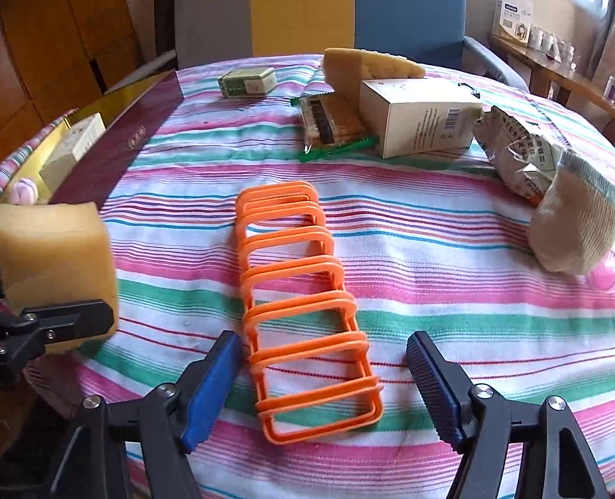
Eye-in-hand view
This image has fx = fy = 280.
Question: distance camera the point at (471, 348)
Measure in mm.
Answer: Roughly 108 millimeters.

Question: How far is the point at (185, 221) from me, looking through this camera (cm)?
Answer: I'd say 17.7 centimeters.

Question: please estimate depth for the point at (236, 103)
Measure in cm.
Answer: Around 28.9 centimeters.

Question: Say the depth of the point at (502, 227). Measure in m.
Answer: That's 0.149 meters.

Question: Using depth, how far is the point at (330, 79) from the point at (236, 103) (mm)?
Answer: Estimated: 118 millimeters.

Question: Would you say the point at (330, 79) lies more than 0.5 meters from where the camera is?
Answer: No.

